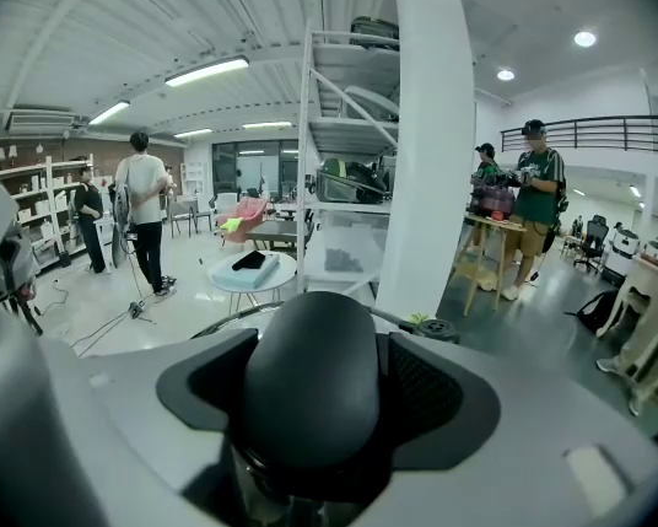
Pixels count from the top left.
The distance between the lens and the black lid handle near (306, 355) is 9.3 centimetres.
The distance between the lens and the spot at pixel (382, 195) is 101.5 centimetres.
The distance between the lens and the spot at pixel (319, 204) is 89.4 centimetres.
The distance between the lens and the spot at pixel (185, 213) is 359.3 centimetres.
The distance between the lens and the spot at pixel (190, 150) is 426.3 centimetres.
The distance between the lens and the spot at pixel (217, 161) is 443.8 centimetres.
